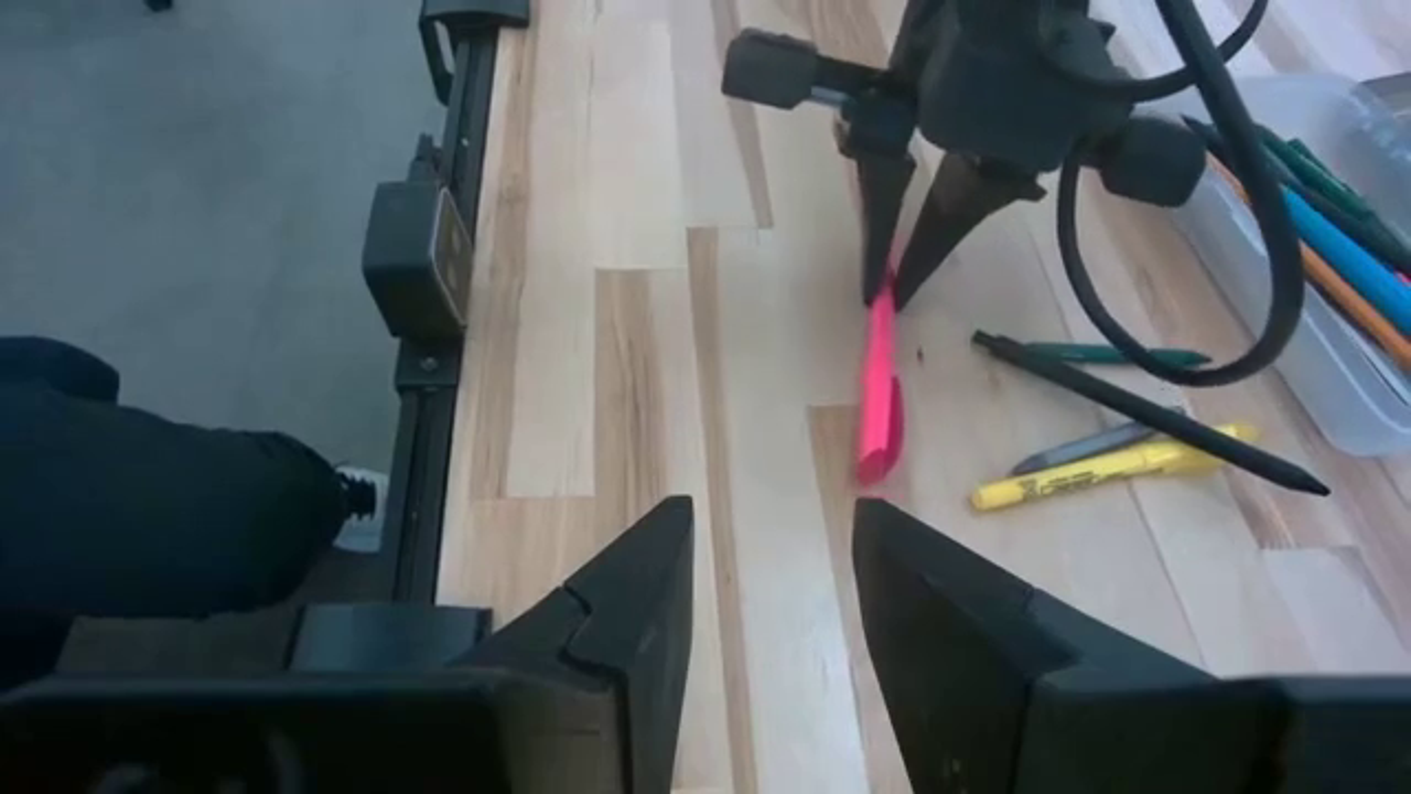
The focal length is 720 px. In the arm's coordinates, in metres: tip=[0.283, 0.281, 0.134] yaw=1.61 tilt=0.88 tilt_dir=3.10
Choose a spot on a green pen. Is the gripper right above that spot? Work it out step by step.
Green pen: pixel (1081, 353)
Where the gripper would land: (699, 679)
Offset right in the picture ≈ 0.173 m
Offset up in the picture ≈ 0.140 m
Picture right, in the arm's axes = (cos(yaw), sin(yaw)) = (cos(1.61), sin(1.61)) = (-0.039, 0.999)
Picture up, in the arm's axes = (-sin(yaw), cos(yaw)) = (-0.999, -0.039)
Move = offset right · picture right + offset up · picture up = 0.173 · (-0.039, 0.999) + 0.140 · (-0.999, -0.039) = (-0.147, 0.167) m
New position = tip + move = (0.283, 0.281) + (-0.147, 0.167) = (0.136, 0.448) m
Length of the move = √((-0.147)² + 0.167²) = 0.222 m
Lined up (within 0.02 m)? 0.222 ≥ 0.02, so no
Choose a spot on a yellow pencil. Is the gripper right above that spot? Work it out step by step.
Yellow pencil: pixel (1162, 455)
Where the gripper would land: (699, 679)
Offset right in the picture ≈ 0.192 m
Offset up in the picture ≈ 0.089 m
Picture right, in the arm's axes = (cos(yaw), sin(yaw)) = (cos(1.61), sin(1.61)) = (-0.039, 0.999)
Picture up, in the arm's axes = (-sin(yaw), cos(yaw)) = (-0.999, -0.039)
Move = offset right · picture right + offset up · picture up = 0.192 · (-0.039, 0.999) + 0.089 · (-0.999, -0.039) = (-0.096, 0.188) m
New position = tip + move = (0.283, 0.281) + (-0.096, 0.188) = (0.187, 0.469) m
Length of the move = √((-0.096)² + 0.188²) = 0.211 m
Lined up (within 0.02 m)? 0.211 ≥ 0.02, so no
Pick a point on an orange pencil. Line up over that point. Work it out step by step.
Orange pencil: pixel (1379, 323)
Where the gripper would land: (699, 679)
Offset right in the picture ≈ 0.320 m
Offset up in the picture ≈ 0.161 m
Picture right, in the arm's axes = (cos(yaw), sin(yaw)) = (cos(1.61), sin(1.61)) = (-0.039, 0.999)
Picture up, in the arm's axes = (-sin(yaw), cos(yaw)) = (-0.999, -0.039)
Move = offset right · picture right + offset up · picture up = 0.320 · (-0.039, 0.999) + 0.161 · (-0.999, -0.039) = (-0.173, 0.313) m
New position = tip + move = (0.283, 0.281) + (-0.173, 0.313) = (0.110, 0.594) m
Length of the move = √((-0.173)² + 0.313²) = 0.358 m
Lined up before the move (within 0.02 m)? 0.358 ≥ 0.02, so no
